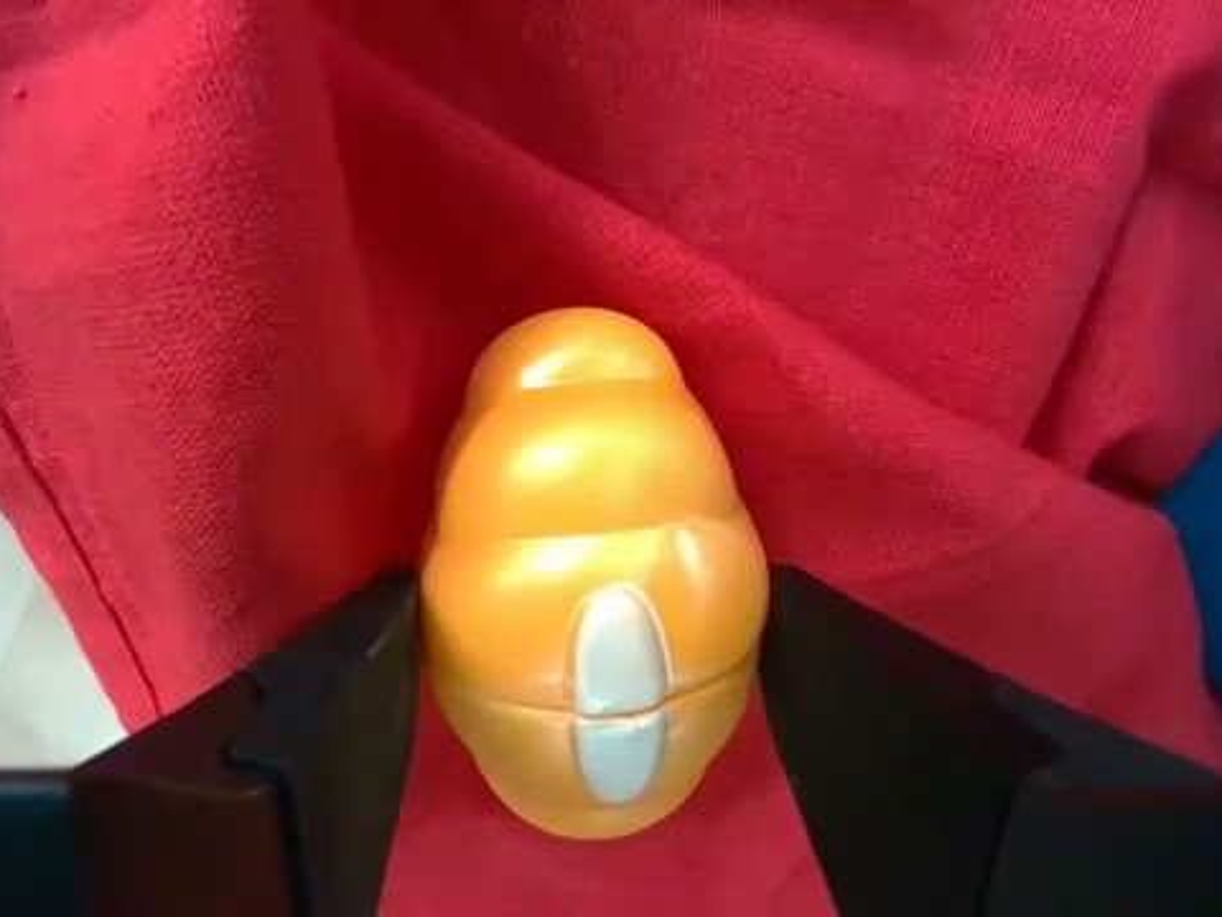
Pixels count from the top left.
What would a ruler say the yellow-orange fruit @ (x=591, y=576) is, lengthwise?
Around 57 mm.
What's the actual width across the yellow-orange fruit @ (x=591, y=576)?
Around 36 mm.
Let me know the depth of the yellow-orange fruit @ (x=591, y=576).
Around 80 mm.
